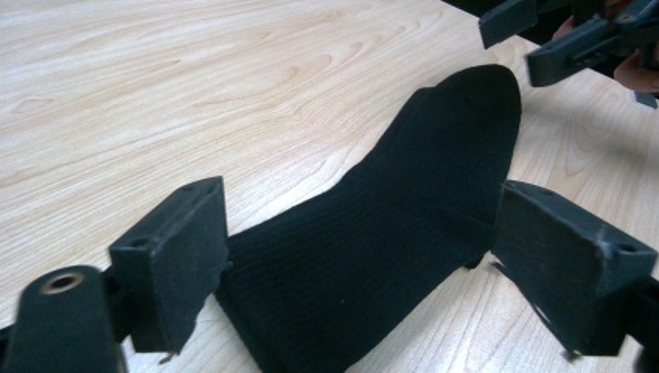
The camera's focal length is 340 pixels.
- For this image, is the spot at 320,36 less than 70 centimeters away from the camera?
- Yes
- Where in the image can you see the sock? If something is missing from the image, reply NOT_FOUND.
- 372,232
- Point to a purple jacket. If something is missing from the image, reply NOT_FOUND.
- NOT_FOUND
- Is the spot at 459,291 more in the foreground than the spot at 582,297?
- No
